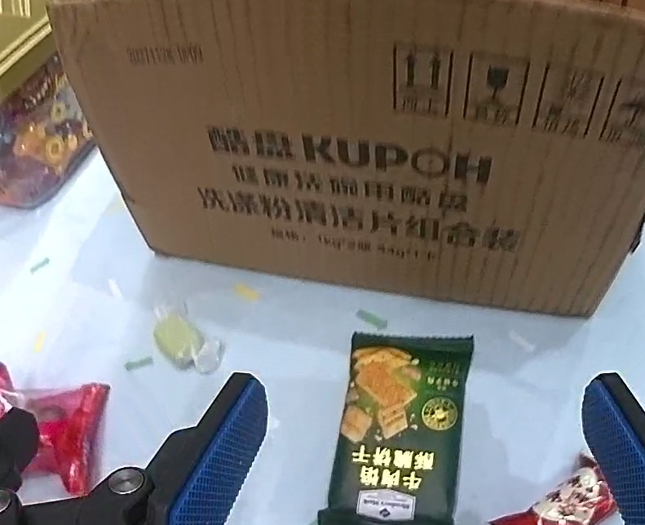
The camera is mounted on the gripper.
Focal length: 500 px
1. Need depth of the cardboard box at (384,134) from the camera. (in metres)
approx. 0.156 m
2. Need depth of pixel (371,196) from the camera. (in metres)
approx. 0.181 m
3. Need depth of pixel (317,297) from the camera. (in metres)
approx. 0.238 m
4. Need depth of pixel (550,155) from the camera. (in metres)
approx. 0.141 m
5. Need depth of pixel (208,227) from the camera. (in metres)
approx. 0.228 m
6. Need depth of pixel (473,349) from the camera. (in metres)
approx. 0.207 m
